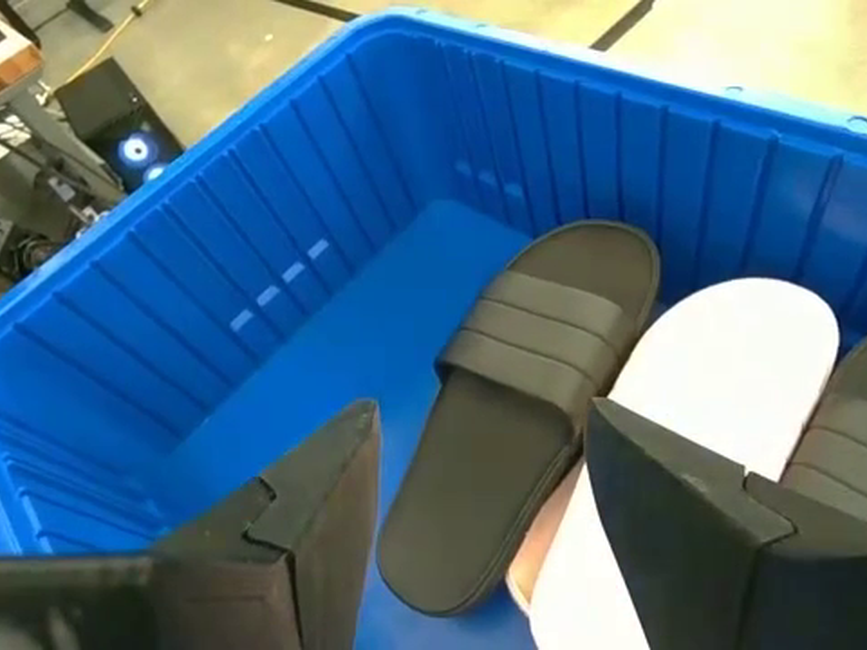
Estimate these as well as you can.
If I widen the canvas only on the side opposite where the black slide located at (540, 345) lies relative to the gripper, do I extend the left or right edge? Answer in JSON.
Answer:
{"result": "left"}
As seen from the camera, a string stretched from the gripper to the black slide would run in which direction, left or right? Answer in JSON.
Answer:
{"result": "right"}
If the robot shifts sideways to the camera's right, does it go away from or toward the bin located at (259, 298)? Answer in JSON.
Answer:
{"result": "away from"}
